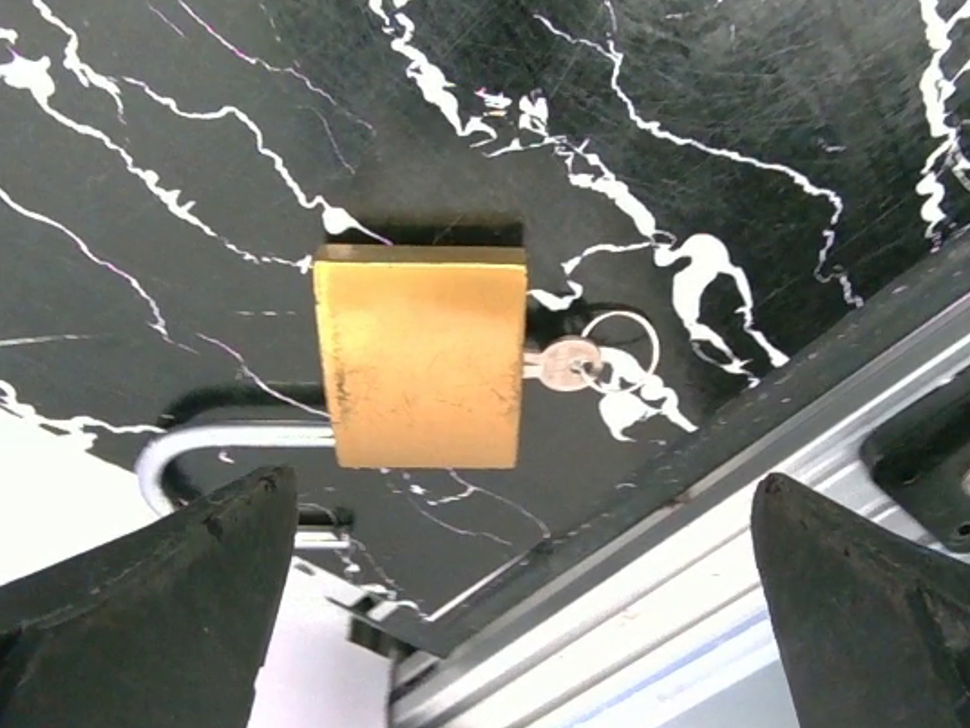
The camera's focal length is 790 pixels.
Check whether the width of the brass padlock is under 2.7 cm. Answer yes or no. Answer: no
The brass padlock vs the small metal key, which is nearer the lens? Answer: the brass padlock
